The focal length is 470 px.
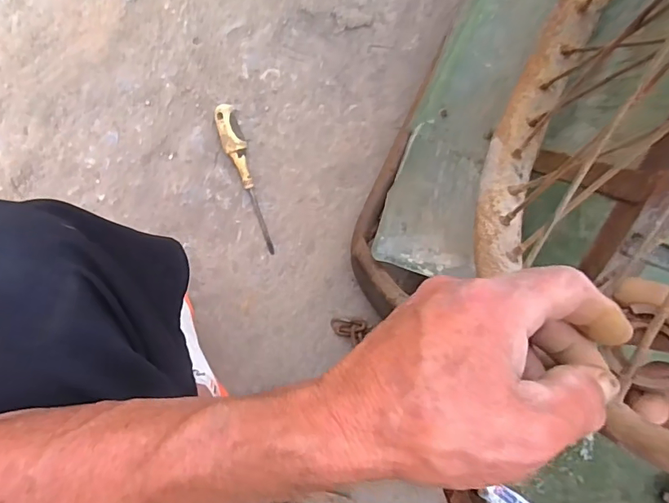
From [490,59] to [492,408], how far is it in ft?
1.632

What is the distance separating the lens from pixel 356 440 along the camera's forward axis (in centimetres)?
19.6

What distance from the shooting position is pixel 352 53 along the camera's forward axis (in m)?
0.679

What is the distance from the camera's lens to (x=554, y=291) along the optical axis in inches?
8.75

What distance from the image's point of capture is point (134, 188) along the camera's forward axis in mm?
629

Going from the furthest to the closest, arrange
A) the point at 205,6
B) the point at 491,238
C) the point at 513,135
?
1. the point at 205,6
2. the point at 513,135
3. the point at 491,238

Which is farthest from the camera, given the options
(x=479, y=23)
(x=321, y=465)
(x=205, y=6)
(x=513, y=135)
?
(x=205, y=6)

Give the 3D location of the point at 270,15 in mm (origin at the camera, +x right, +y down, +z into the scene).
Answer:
(-92, -336, 647)

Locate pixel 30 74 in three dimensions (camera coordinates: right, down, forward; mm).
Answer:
(-420, -245, 582)

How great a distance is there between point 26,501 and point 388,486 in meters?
0.663

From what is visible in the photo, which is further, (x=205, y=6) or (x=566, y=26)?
(x=205, y=6)

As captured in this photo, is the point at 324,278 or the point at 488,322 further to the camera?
the point at 324,278

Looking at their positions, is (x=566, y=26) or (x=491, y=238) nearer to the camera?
(x=491, y=238)

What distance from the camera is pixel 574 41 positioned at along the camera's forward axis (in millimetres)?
480

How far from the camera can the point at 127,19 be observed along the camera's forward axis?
0.605 metres

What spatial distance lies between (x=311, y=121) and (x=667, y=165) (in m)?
0.410

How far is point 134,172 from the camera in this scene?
62.7 cm

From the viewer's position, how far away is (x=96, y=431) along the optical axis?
0.195 meters

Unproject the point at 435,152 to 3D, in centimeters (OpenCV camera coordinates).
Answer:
(11.8, -12.2, 60.0)

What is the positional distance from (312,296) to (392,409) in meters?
0.500

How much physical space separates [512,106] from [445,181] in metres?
0.125

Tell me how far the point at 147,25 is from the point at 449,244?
0.497m

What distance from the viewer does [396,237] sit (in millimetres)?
542
